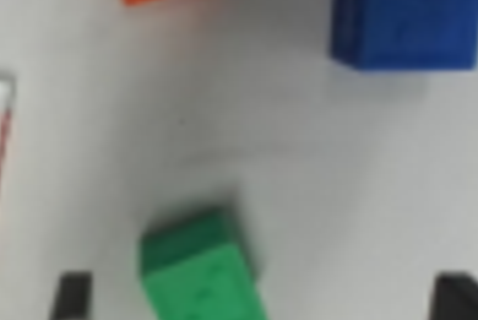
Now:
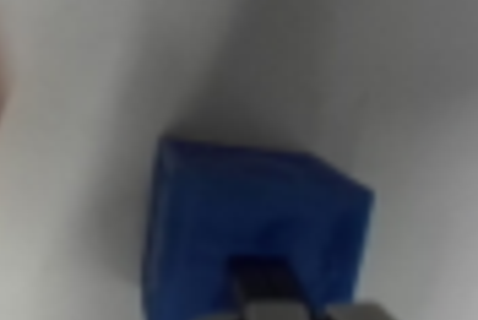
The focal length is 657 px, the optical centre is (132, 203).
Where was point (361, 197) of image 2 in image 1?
out of view
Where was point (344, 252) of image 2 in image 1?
out of view
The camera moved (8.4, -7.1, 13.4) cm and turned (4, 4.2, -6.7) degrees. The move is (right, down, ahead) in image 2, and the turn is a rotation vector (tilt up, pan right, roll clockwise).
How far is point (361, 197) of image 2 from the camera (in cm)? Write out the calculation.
In image 1: out of view, so can't triangulate
Depth by eye ≈ 17.5 cm
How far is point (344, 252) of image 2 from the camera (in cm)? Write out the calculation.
In image 1: out of view, so can't triangulate
Depth by eye ≈ 17.7 cm
